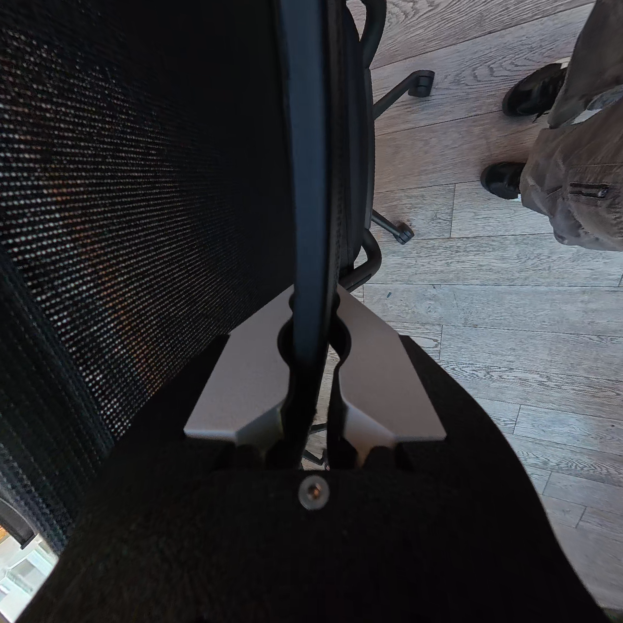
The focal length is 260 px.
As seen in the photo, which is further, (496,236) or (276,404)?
(496,236)

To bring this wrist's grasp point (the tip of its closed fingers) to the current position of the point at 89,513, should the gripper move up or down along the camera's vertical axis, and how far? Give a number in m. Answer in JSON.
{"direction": "down", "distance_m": 0.054}

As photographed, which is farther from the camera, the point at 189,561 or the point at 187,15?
the point at 187,15

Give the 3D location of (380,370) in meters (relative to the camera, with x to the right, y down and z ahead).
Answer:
(0.021, 0.018, 0.081)

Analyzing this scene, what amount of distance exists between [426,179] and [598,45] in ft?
1.647

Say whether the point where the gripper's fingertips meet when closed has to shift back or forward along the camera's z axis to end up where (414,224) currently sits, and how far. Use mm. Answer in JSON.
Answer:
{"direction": "forward", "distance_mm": 748}

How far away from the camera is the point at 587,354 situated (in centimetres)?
87.3

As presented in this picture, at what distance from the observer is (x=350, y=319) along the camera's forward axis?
104 millimetres

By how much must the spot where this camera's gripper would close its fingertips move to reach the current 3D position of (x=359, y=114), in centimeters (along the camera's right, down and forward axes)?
(7.8, -30.5, 27.2)

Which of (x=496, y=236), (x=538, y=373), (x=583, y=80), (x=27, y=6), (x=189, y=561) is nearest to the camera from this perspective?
(x=189, y=561)

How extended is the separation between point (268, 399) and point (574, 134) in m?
0.517

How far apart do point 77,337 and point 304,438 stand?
84mm

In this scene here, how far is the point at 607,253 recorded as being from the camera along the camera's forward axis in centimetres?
74.4

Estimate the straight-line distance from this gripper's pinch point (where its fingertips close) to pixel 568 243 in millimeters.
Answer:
514

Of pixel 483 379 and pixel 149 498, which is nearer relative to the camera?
pixel 149 498

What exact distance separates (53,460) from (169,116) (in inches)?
5.41

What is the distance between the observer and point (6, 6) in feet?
0.216

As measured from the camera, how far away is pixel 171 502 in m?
0.049

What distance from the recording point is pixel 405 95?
2.494 feet

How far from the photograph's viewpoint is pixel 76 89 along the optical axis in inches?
3.24

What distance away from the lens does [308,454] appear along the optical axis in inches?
61.76

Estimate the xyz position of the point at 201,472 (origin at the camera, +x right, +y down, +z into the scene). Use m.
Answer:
(-0.023, 0.034, 0.056)

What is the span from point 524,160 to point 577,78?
0.389m

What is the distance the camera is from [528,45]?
24.99 inches

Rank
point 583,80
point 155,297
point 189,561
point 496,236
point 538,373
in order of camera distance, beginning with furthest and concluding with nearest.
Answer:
1. point 538,373
2. point 496,236
3. point 583,80
4. point 155,297
5. point 189,561

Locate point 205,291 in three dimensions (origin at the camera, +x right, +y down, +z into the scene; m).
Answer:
(-0.058, -0.011, 0.142)

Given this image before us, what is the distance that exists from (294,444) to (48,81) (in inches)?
5.37
